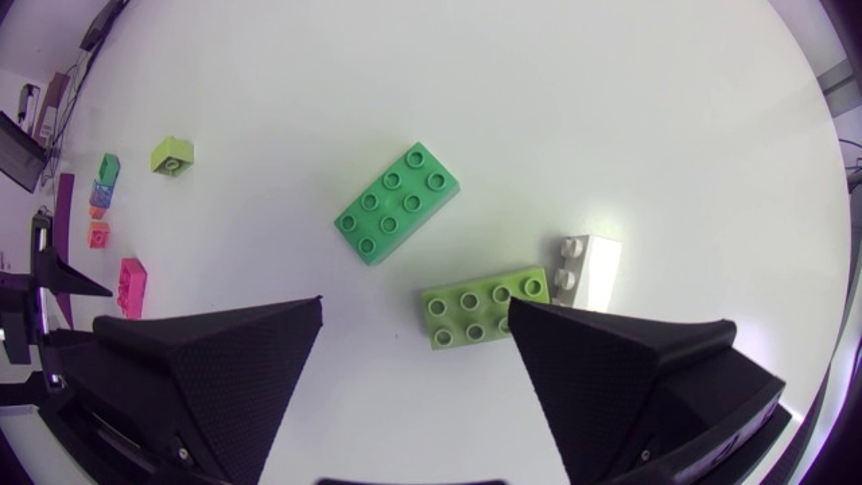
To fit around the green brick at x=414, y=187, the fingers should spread 3.3 cm.
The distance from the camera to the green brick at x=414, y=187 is 15.3 cm.
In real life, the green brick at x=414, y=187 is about 6.2 cm long.
